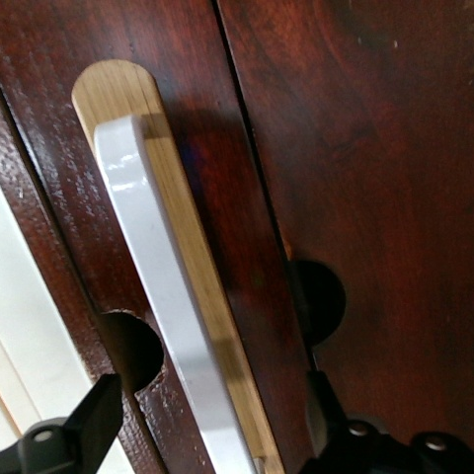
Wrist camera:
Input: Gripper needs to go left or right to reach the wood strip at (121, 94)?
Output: Left.
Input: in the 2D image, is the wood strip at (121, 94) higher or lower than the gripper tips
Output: Higher.
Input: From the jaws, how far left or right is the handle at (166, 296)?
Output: Left 0.011 m.
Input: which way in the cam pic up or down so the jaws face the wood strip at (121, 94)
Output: Up.
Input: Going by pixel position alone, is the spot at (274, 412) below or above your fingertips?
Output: Below.
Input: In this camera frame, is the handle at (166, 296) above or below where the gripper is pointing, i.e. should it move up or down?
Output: Up.
